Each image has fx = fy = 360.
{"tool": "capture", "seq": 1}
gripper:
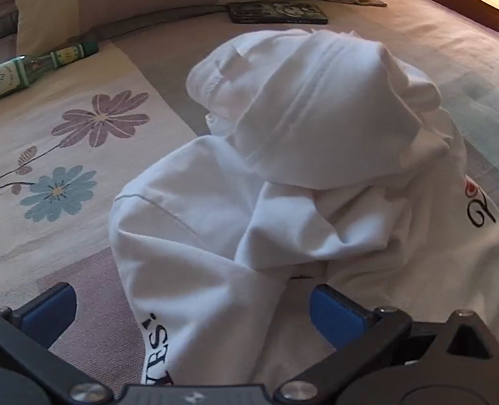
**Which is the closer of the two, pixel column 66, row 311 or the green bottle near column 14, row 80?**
pixel column 66, row 311

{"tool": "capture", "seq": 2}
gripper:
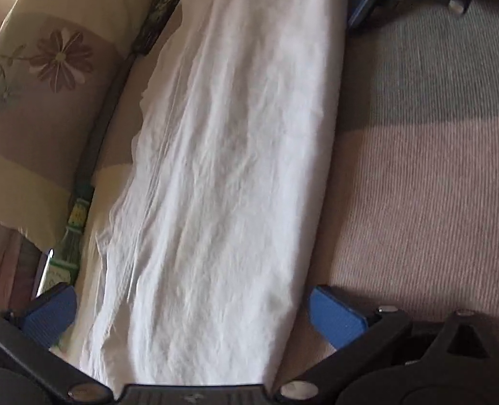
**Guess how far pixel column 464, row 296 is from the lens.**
10.6 cm

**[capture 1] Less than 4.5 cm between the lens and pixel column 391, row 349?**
nope

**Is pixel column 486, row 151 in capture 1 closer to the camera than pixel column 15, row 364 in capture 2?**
nope

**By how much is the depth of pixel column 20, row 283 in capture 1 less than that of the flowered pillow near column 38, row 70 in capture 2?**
23.6 cm

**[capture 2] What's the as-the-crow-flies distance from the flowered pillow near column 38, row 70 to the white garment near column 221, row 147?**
40.3 cm

